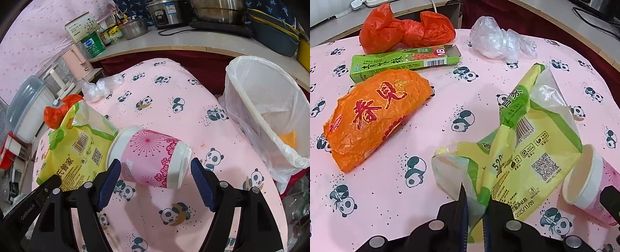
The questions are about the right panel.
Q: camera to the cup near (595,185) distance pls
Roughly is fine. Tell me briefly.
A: It's roughly 14 cm from the lens.
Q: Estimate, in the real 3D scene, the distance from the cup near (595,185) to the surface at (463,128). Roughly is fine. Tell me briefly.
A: The distance is about 15 cm.
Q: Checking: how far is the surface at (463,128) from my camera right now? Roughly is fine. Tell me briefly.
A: Approximately 22 cm.
